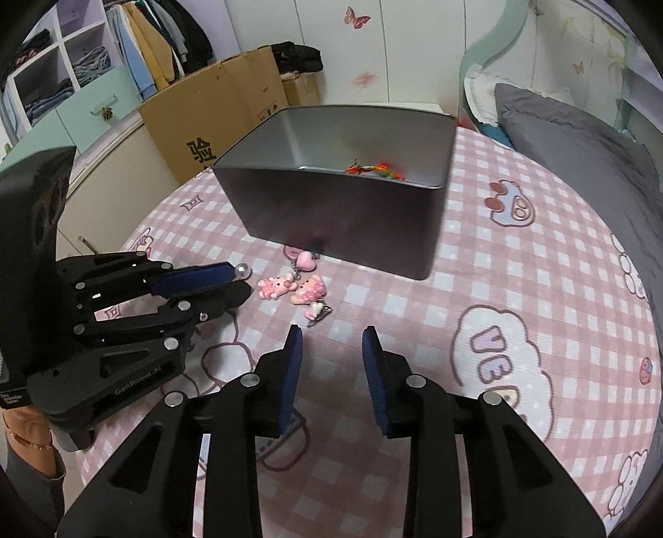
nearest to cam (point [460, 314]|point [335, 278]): point [460, 314]
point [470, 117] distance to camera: 86.3 cm
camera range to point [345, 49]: 88.9 cm
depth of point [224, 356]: 13.7 cm
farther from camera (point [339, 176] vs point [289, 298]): point [289, 298]
